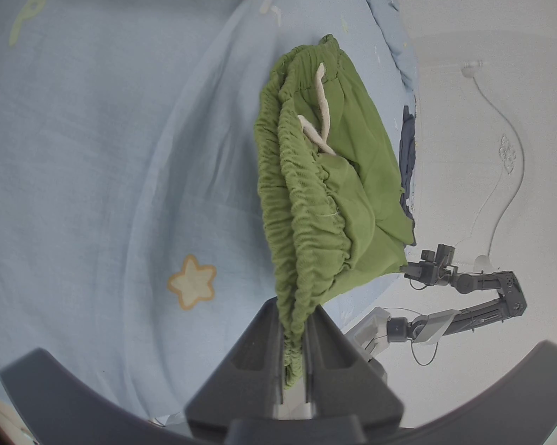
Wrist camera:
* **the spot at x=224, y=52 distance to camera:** 0.097 meters
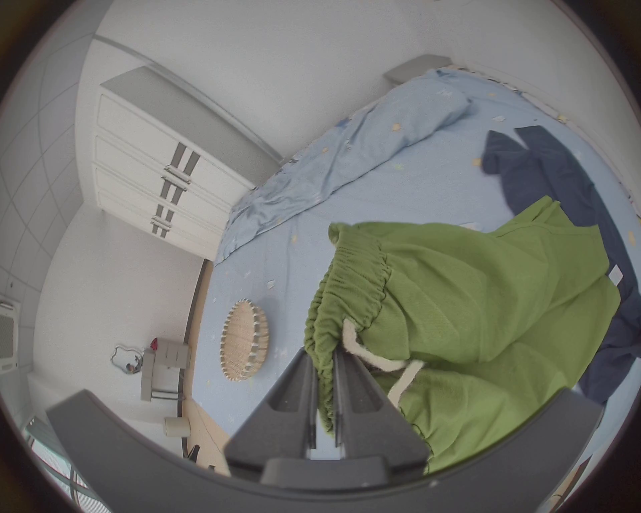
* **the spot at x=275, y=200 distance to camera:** 0.749 meters
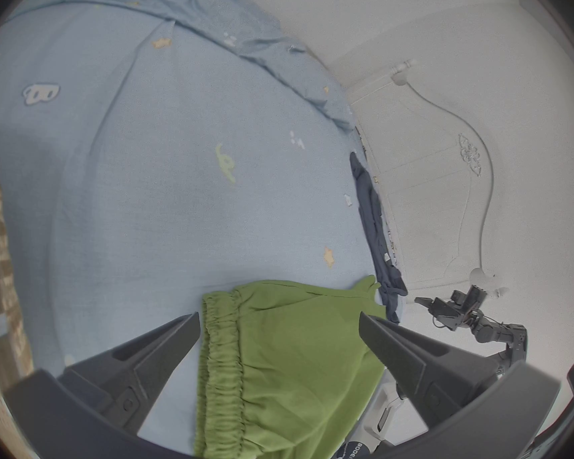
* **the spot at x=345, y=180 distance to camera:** 0.500 meters
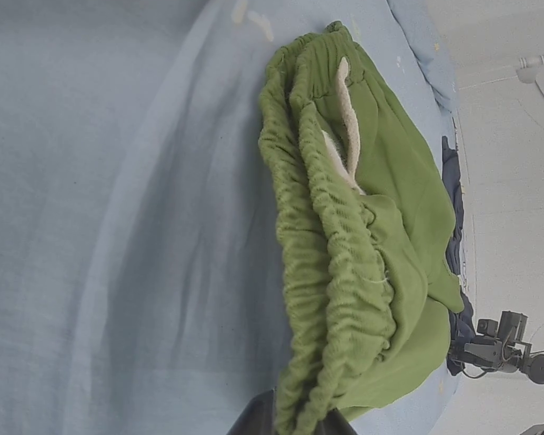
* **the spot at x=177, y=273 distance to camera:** 0.100 meters
